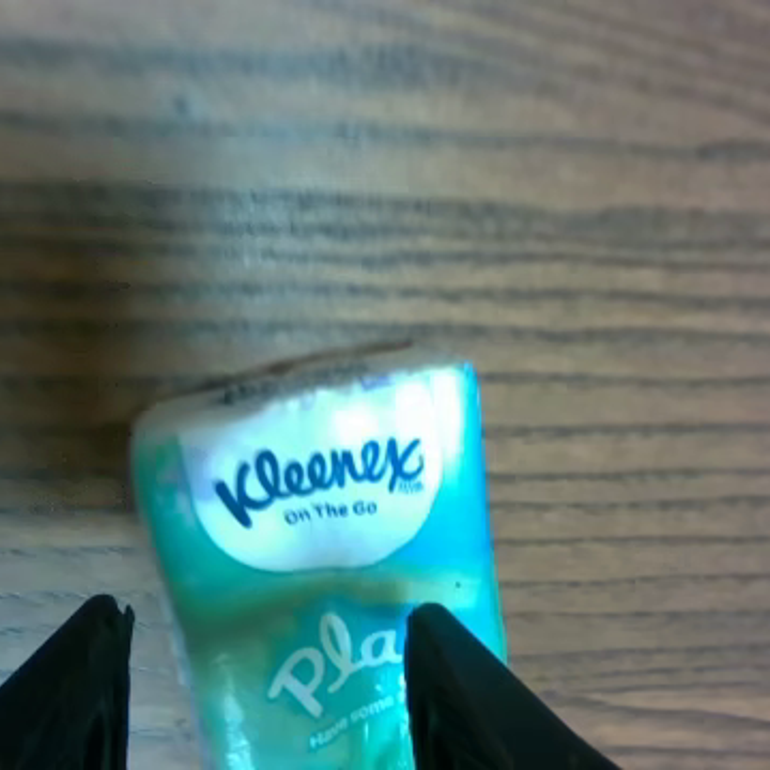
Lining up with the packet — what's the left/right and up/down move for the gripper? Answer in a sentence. To line the gripper up with the packet, it should move 0.4 cm right and 1.3 cm up.
